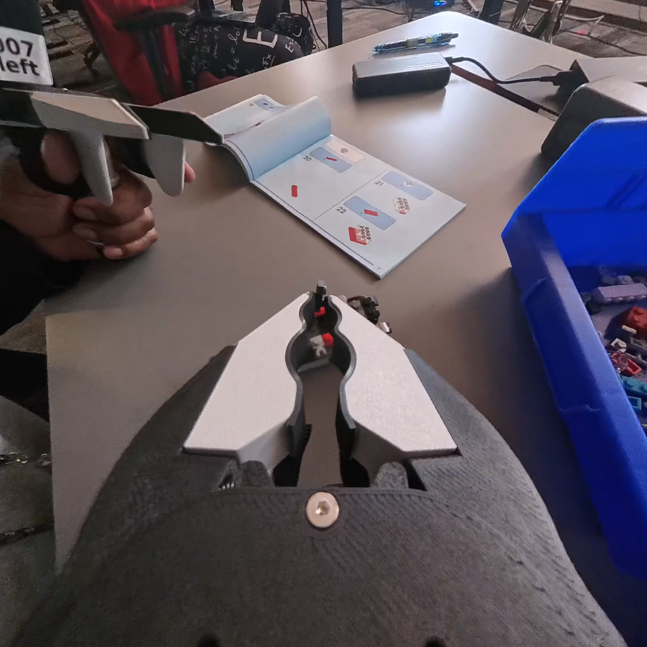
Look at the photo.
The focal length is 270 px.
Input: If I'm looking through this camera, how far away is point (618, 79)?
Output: ~24.6 centimeters
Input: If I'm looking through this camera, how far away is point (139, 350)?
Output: ~21.7 centimeters
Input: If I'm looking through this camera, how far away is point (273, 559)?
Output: ~4.4 centimeters
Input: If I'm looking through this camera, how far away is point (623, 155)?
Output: ~15.6 centimeters
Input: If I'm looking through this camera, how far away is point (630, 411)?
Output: ~12.3 centimeters
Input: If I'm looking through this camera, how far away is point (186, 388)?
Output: ~7.9 centimeters
